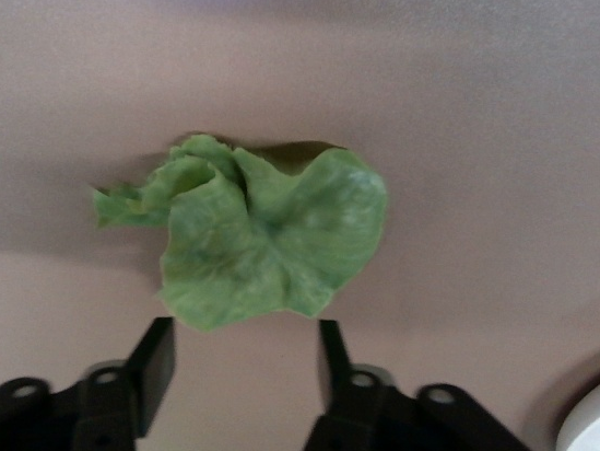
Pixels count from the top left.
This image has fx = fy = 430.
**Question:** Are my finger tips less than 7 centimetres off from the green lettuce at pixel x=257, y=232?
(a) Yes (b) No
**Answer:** (a) Yes

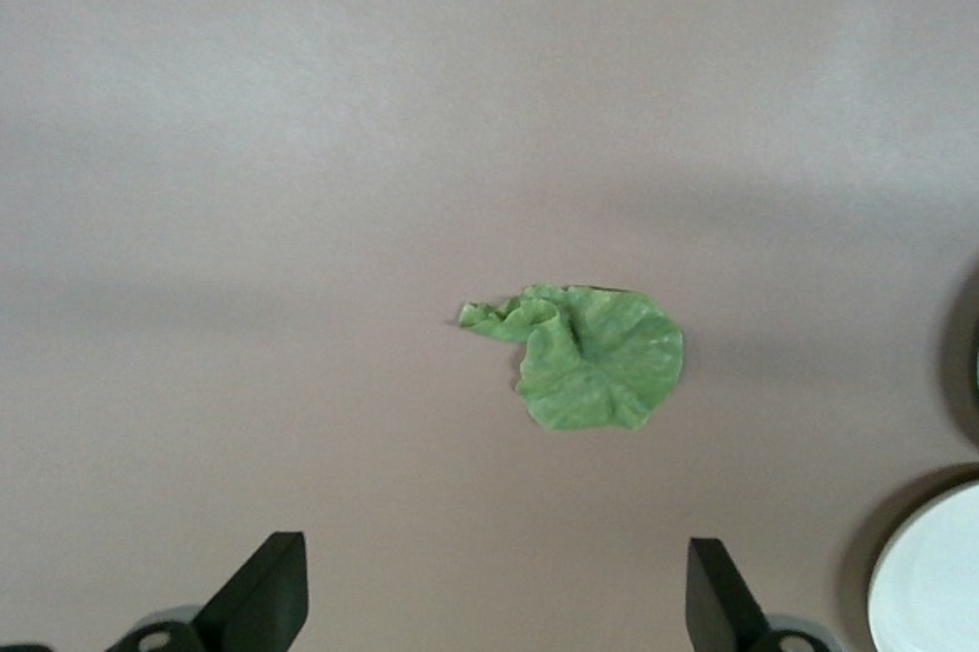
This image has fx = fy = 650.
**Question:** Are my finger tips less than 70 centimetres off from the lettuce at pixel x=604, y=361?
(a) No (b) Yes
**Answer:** (b) Yes

